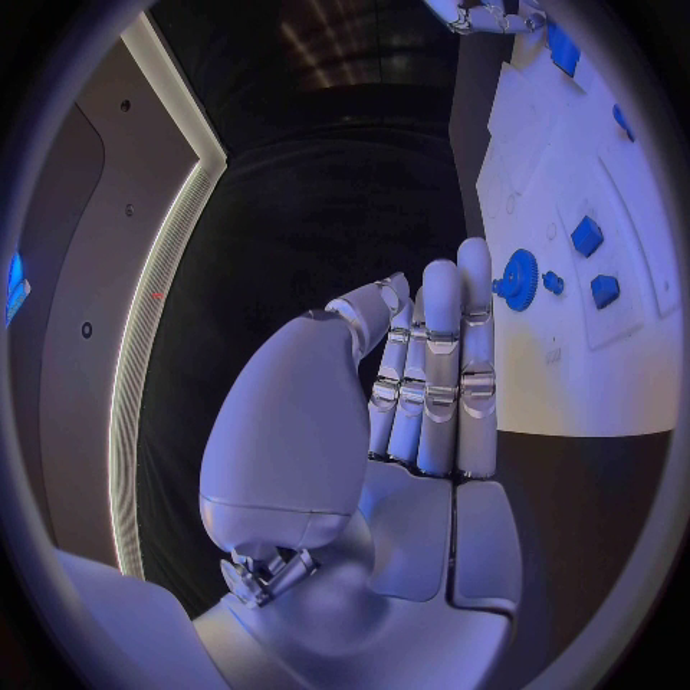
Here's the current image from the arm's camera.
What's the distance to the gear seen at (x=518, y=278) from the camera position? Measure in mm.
It's 165mm away.
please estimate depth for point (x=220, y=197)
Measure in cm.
99.7cm from the camera.
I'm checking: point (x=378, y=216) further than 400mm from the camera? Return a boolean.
true
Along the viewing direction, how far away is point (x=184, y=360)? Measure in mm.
Its depth is about 751mm.
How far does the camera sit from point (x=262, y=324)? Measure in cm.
About 64.1cm from the camera.
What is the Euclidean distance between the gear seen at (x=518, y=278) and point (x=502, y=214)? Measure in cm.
Around 11.6cm, point to point.
